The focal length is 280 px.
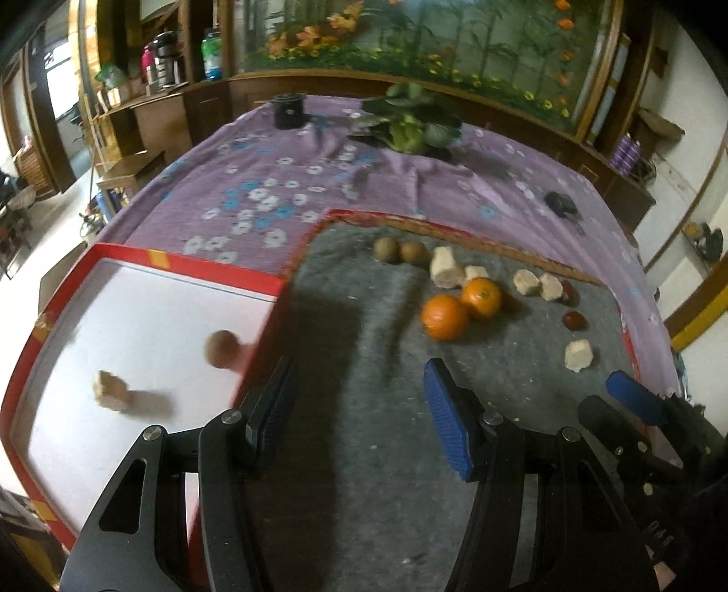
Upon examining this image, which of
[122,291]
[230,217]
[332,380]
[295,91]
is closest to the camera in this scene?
[332,380]

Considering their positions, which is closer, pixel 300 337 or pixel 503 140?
pixel 300 337

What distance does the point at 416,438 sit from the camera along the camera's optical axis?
162 millimetres

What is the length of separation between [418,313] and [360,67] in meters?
1.280

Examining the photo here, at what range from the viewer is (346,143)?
40.7cm

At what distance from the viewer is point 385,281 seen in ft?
0.778

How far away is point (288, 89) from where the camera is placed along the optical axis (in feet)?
3.381

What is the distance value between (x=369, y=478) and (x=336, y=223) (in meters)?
0.223

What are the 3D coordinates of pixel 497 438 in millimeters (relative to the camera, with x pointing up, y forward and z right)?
(-40, 65, 39)

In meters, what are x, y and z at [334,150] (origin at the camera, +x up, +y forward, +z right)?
(0.222, 0.385, -0.040)

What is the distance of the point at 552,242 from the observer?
1.001 ft

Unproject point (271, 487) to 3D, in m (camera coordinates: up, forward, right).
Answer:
(-0.114, 0.134, -0.053)

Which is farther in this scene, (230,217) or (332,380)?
(230,217)

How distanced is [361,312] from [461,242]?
0.442 ft

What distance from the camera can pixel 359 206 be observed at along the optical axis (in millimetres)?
303

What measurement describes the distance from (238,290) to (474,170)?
0.392m

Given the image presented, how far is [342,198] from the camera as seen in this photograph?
308mm

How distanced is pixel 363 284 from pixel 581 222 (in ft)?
1.403

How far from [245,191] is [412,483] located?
1.130 feet

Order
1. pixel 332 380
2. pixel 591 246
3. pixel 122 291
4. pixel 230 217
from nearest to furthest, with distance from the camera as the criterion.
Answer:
pixel 332 380 < pixel 122 291 < pixel 230 217 < pixel 591 246

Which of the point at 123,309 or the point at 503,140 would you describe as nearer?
the point at 123,309

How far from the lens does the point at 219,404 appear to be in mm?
155

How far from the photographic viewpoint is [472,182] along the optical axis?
14.50 inches
